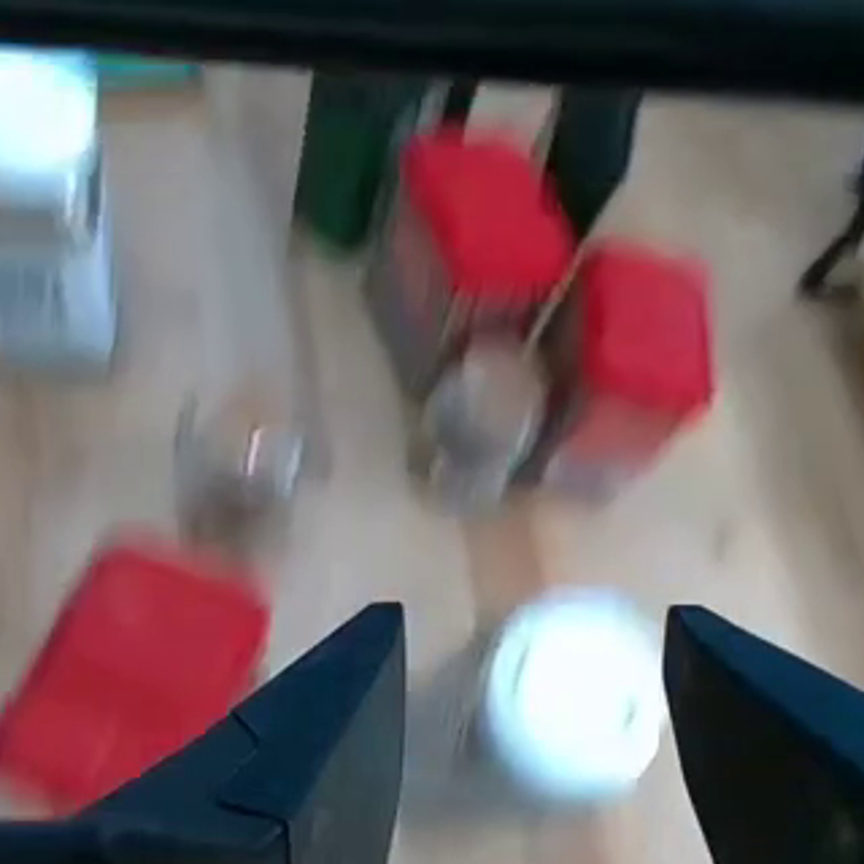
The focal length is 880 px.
shift to point the jaws at the red square tins at (x=133, y=662) (centimeters):
8.6 to the left, then 5.5 down
gripper advance to level with the red square tins at (x=133, y=662) (centimeters):
8.3
